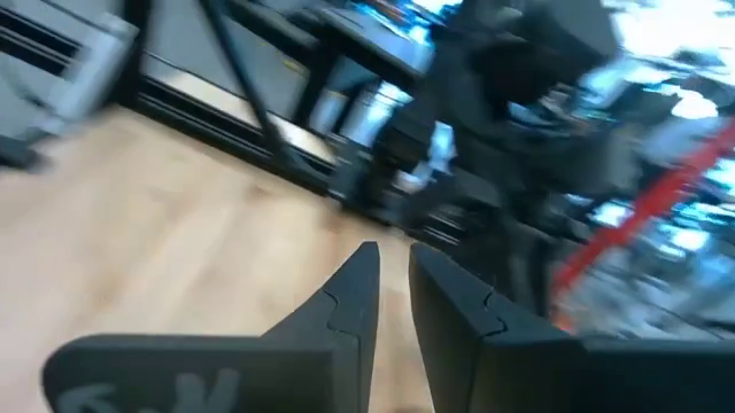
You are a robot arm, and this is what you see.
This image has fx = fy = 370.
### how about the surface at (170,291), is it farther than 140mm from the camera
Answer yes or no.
Yes

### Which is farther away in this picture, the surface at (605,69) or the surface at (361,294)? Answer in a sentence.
The more distant is the surface at (605,69).

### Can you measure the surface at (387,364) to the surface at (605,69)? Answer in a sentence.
My estimate is 311mm.

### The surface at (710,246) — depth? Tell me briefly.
Depth: 2823mm.

